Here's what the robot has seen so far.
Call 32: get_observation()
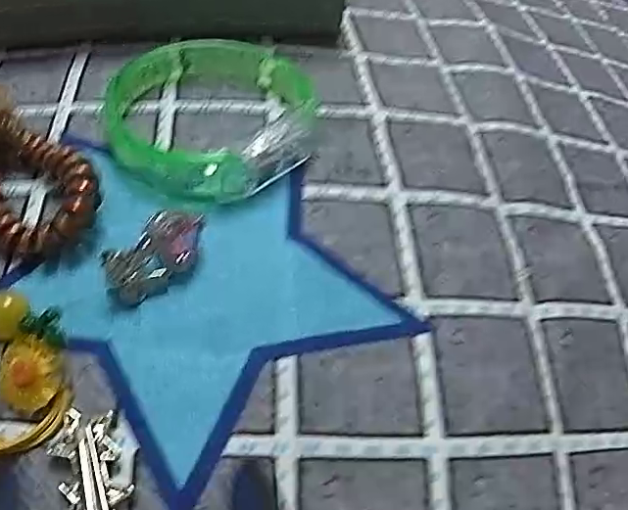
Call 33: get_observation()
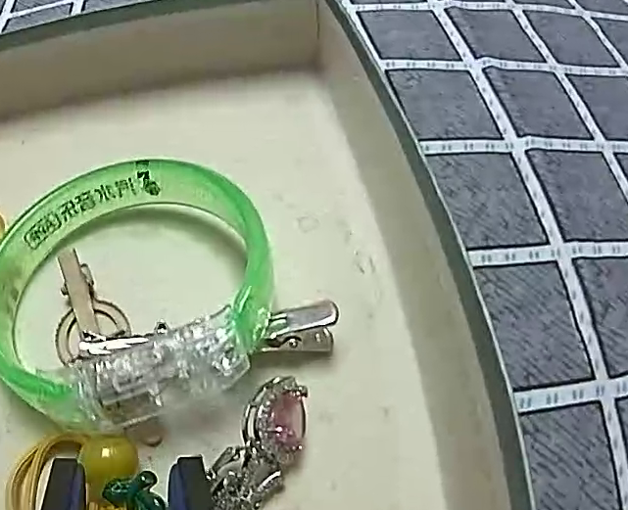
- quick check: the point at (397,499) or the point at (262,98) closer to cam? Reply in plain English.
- When the point at (397,499) and the point at (262,98) are compared by distance to the camera, the closer is the point at (397,499).
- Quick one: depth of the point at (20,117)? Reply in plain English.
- From where the picture was taken, the point at (20,117) is about 19.5 centimetres away.
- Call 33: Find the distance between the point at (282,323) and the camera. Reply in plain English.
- By my estimate, the point at (282,323) is 14.3 centimetres from the camera.
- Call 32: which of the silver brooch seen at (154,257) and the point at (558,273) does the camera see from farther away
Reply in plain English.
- Between the point at (558,273) and the silver brooch seen at (154,257), the one that lies farther from the camera is the point at (558,273).
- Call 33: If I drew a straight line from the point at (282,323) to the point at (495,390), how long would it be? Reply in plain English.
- The point at (282,323) and the point at (495,390) sit about 5.5 centimetres from each other.
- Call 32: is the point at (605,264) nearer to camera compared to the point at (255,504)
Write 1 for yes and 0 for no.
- 0
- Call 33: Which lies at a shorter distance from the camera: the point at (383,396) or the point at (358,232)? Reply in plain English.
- For the point at (383,396) versus the point at (358,232), closer to the camera is the point at (383,396).
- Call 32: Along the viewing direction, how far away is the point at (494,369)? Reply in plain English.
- The picture puts the point at (494,369) at a depth of 16.6 centimetres.
